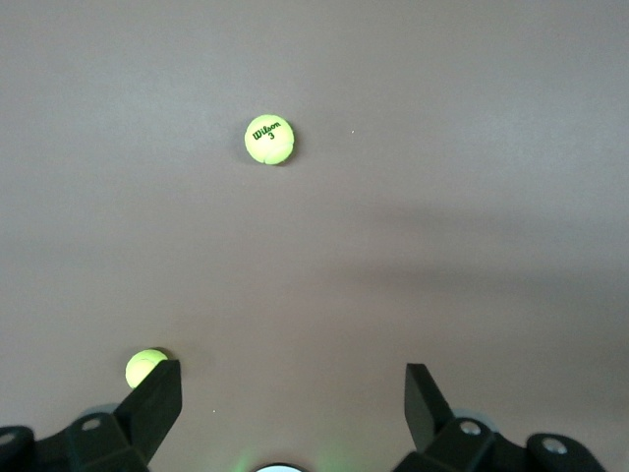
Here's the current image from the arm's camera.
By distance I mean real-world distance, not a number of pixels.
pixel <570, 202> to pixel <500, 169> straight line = 0.126 meters
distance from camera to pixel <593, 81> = 0.554 meters
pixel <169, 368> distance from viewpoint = 0.154 meters
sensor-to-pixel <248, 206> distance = 0.591 meters
